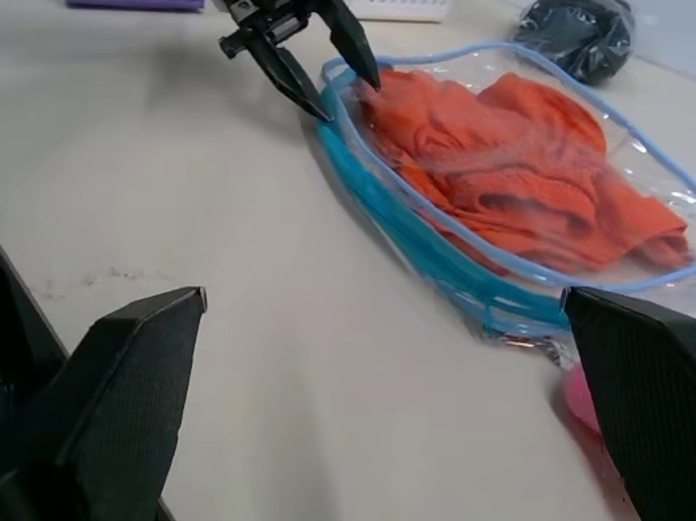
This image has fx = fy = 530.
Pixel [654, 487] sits 71 mm from the camera.
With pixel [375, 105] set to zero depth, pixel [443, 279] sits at -85 mm.
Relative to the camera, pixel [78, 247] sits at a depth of 238 mm.
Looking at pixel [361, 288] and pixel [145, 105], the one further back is pixel [145, 105].
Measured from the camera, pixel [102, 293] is 219 mm away.
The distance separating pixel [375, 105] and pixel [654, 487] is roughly 304 mm.
